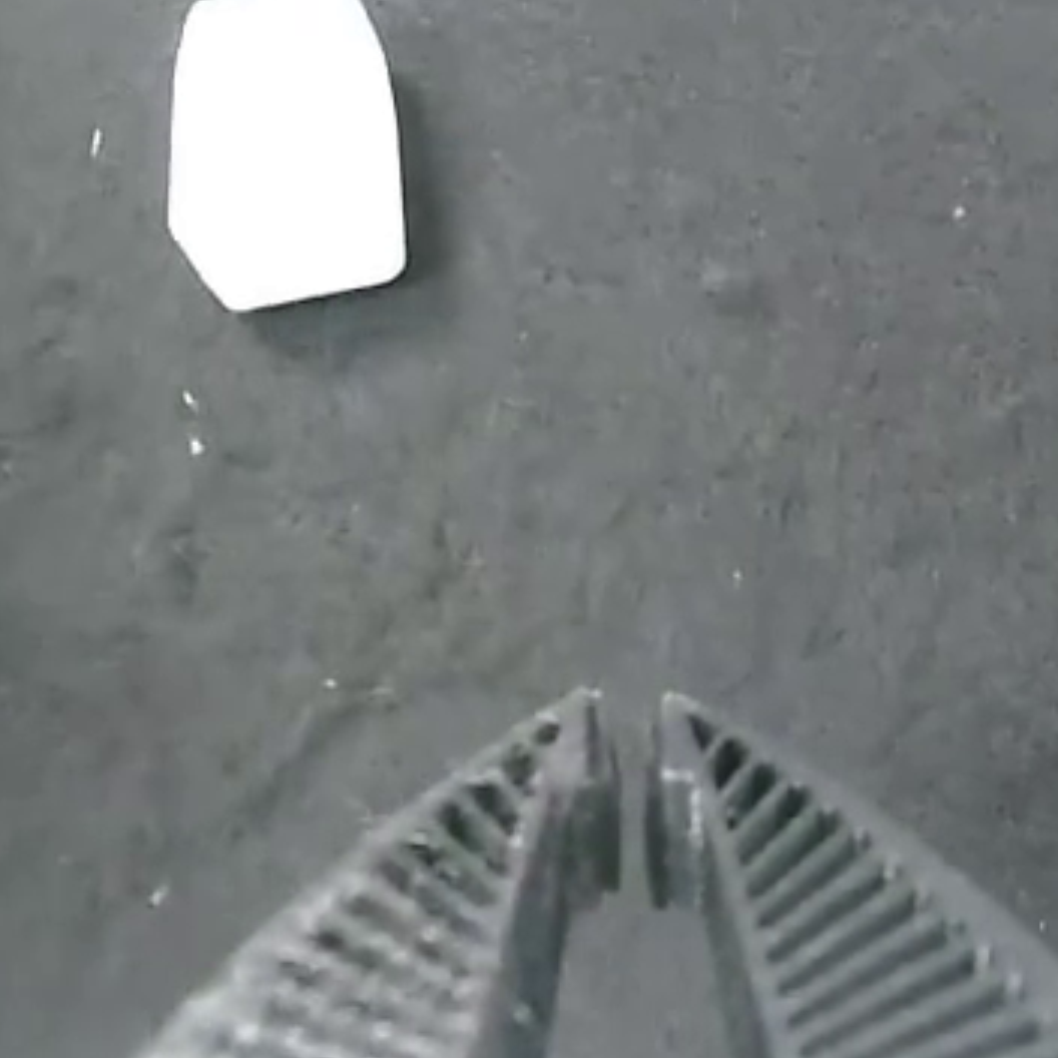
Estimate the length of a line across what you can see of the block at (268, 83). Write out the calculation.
Actual size ~ 3.2 cm
Endpoints: (172, 88), (388, 77)
Apparent size = sqrt((388 - 172)**2 + (88 - 77)**2) = 216 px
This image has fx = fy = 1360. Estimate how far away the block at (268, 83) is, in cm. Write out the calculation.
Distance = focal length * actual size / apparent size = 1360 * 3.2 / 216 = 20.1 cm
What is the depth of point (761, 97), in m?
0.222
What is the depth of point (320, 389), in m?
0.209
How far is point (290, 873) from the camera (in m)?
0.182
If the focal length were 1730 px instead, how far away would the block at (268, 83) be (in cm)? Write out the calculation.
Distance = focal length * actual size / apparent size = 1730 * 3.2 / 216 = 25.6 cm
